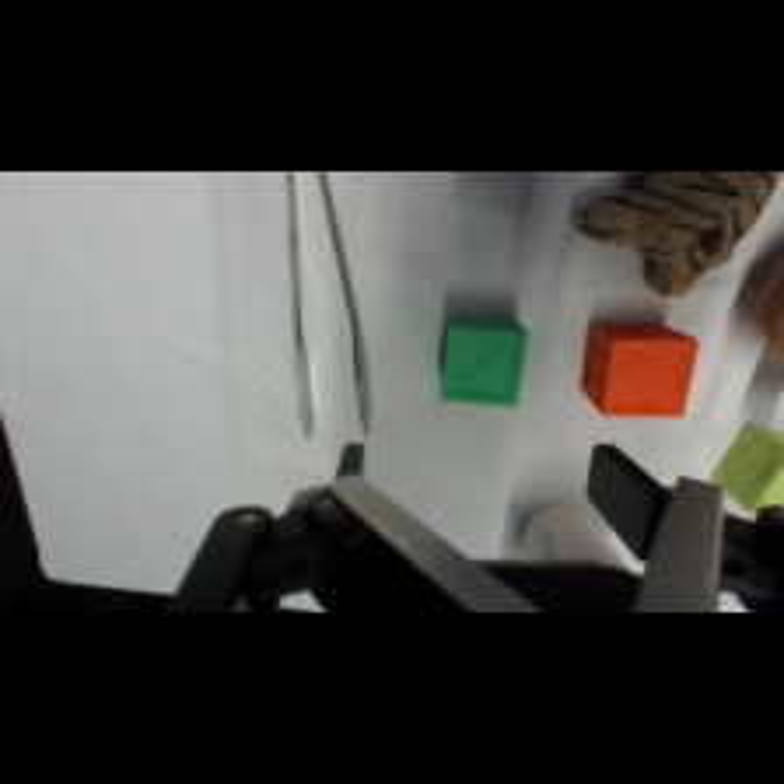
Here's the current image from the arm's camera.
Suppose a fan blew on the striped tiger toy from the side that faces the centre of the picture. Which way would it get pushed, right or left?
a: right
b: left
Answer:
a
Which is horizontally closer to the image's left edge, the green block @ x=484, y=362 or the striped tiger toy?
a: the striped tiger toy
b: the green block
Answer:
b
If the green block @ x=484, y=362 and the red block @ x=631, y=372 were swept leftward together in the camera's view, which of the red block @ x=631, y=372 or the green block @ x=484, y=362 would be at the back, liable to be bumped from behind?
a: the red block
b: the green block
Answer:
a
